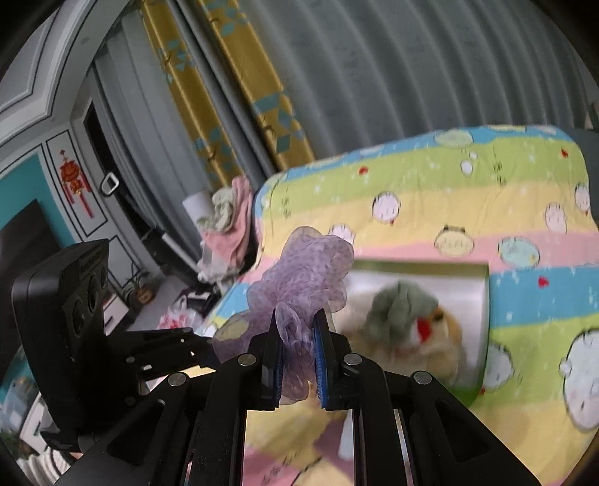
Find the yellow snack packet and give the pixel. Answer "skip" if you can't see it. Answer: skip
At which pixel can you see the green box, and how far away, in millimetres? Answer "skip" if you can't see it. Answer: <483, 322>, 243 millimeters
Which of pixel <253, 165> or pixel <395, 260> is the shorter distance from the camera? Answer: pixel <395, 260>
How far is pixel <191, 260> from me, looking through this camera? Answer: ~1368 millimeters
